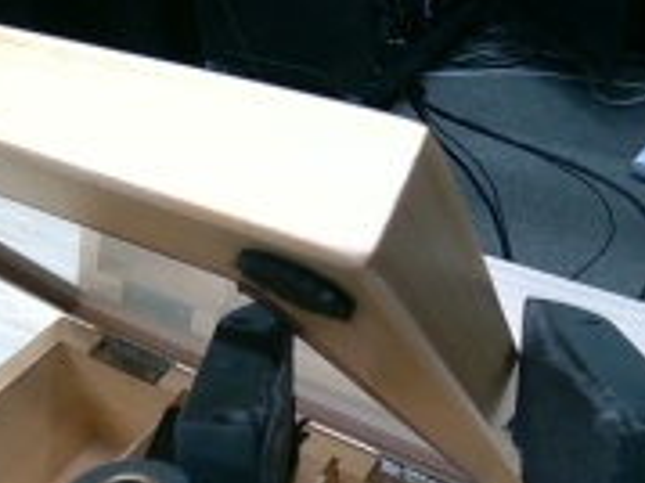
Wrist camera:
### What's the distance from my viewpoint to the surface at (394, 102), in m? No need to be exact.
1.90m.

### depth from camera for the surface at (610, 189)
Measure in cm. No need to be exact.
Estimated at 159cm.

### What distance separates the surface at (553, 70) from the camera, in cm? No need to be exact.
202cm or so.

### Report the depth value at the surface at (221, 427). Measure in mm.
It's 70mm away.

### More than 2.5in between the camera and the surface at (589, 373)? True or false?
True.

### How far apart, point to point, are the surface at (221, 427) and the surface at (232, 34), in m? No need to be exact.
About 1.77m apart.

